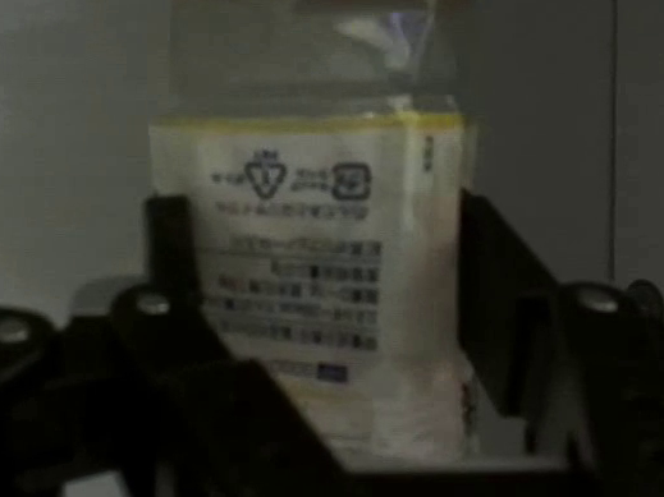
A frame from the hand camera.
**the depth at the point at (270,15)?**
approximately 6.7 in

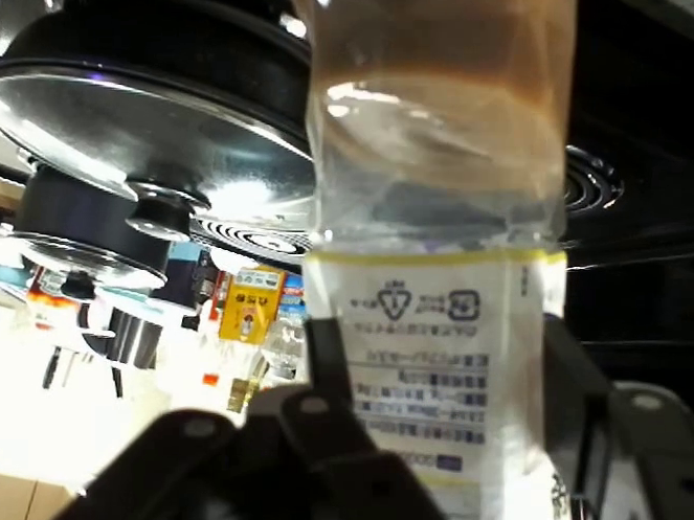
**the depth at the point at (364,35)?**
approximately 6.5 in

